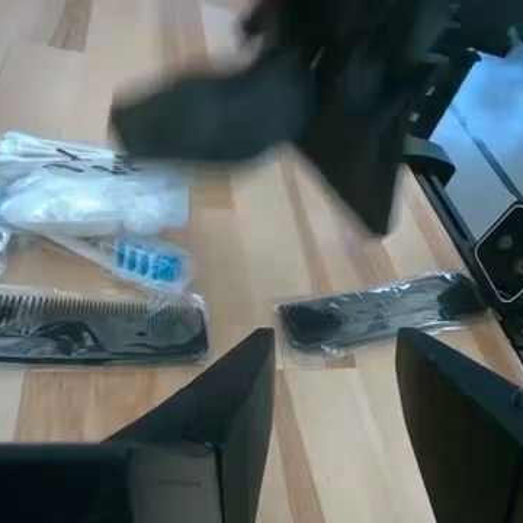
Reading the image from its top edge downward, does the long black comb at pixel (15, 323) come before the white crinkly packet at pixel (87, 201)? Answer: no
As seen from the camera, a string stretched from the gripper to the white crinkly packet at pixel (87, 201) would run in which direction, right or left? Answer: left
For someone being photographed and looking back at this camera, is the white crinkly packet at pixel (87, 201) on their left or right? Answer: right
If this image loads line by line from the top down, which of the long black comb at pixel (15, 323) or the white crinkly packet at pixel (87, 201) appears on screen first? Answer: the white crinkly packet
